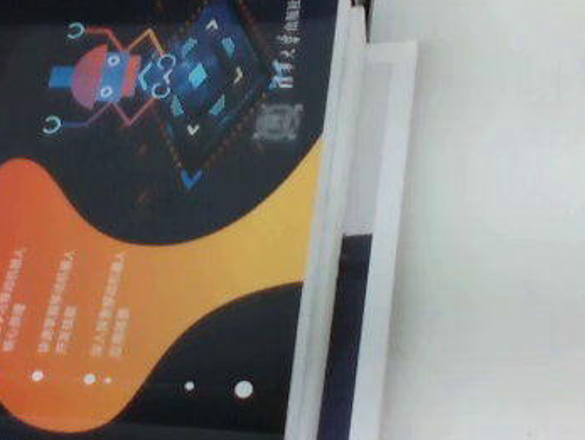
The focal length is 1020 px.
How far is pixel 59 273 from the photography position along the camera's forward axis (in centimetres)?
29.5

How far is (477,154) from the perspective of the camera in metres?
0.363

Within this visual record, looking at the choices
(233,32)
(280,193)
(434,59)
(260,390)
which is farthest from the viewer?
(434,59)

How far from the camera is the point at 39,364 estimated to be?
0.280 metres

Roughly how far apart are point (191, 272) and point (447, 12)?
170 millimetres

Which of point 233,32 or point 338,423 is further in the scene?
point 233,32

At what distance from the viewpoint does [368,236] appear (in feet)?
1.081

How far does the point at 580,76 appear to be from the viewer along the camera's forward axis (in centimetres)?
37.6

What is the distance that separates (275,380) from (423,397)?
0.065 m

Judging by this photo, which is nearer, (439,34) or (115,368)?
(115,368)

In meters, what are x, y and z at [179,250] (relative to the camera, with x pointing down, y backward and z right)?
(0.009, -0.294, -0.033)

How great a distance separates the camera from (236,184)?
0.304 meters

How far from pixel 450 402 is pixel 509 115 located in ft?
0.367

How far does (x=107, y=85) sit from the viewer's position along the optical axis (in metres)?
0.330

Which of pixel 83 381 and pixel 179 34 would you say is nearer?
pixel 83 381

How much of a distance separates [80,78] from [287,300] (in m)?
0.110

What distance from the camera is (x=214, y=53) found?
0.330 meters

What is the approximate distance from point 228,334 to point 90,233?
0.184ft

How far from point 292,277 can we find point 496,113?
12.4cm

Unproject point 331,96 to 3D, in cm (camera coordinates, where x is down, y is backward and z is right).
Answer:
(-3.8, -31.8, 1.2)

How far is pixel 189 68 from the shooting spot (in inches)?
12.94

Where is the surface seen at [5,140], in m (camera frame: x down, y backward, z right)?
(-0.026, -0.325, -0.092)

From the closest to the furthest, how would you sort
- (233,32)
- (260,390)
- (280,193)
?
(260,390), (280,193), (233,32)
